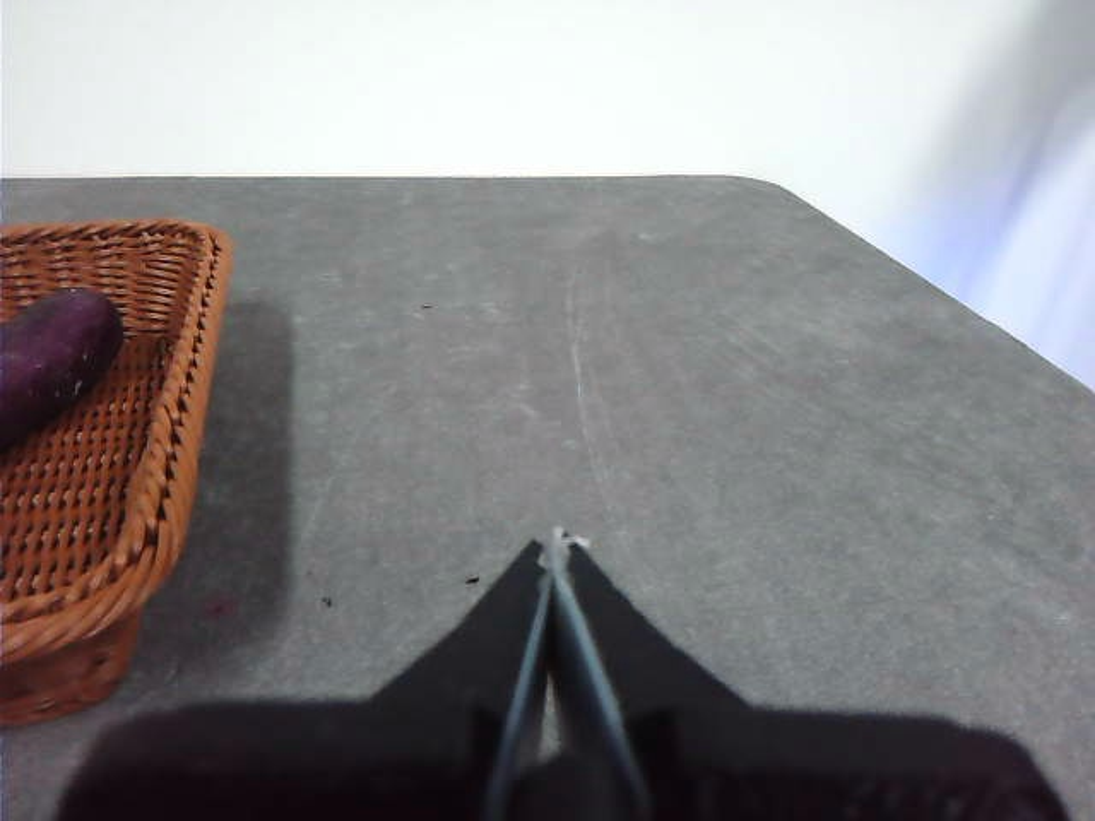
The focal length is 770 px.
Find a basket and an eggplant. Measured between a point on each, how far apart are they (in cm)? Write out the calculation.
Basket: at (96, 488), depth ~ 31.1 cm
Eggplant: at (59, 346), depth ~ 33.4 cm
Difference in the image plane ~ 6.6 cm
Depth difference = 33.4 - 31.1 = 2.3 cm
Total distance = sqrt(difference in the image plane**2 + depth difference**2) = sqrt(6.6**2 + 2.3**2) = 7.0 cm
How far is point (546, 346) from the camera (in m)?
0.47
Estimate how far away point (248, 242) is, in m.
0.57
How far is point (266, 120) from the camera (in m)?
0.67
